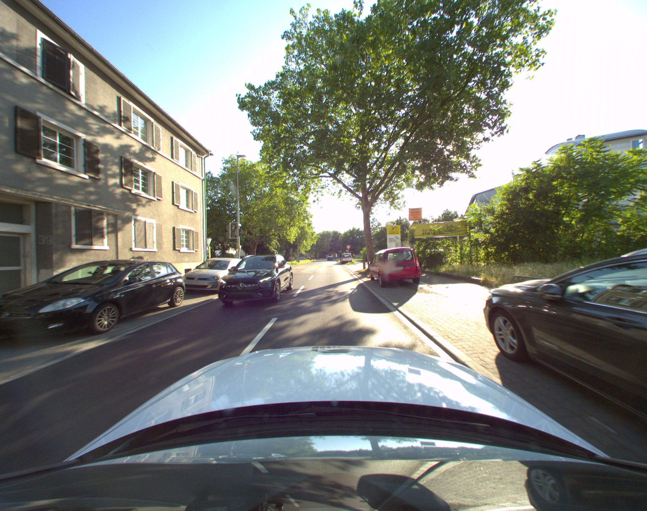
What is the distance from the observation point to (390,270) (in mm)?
10072

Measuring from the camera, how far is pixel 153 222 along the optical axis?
1336 cm

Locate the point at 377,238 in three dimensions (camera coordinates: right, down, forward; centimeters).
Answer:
(1417, -440, 6890)

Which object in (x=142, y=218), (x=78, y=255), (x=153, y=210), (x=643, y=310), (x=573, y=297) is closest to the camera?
(x=643, y=310)

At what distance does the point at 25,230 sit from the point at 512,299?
13.2 m

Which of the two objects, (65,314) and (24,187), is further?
(24,187)

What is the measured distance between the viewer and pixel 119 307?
5.46 metres

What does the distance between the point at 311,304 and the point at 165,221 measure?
477 inches

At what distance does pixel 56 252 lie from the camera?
848 centimetres

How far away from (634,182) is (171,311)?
23403 millimetres

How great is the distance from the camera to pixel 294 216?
4421 centimetres

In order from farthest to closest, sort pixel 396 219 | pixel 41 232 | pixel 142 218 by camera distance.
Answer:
pixel 396 219, pixel 142 218, pixel 41 232

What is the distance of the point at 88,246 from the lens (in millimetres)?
9567

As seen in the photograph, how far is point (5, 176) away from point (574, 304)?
43.9 ft

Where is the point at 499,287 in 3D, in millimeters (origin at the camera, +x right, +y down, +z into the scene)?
(2528, 482, 3578)

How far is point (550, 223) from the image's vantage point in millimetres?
13815

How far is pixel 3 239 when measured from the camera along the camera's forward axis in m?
7.54

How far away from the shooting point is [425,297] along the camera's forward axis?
7493 mm

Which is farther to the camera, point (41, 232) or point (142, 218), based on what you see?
point (142, 218)

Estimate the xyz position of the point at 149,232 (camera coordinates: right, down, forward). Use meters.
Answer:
(-9.60, -1.16, 13.04)

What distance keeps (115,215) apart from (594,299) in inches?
587

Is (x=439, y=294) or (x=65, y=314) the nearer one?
(x=65, y=314)

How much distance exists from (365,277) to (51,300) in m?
12.6
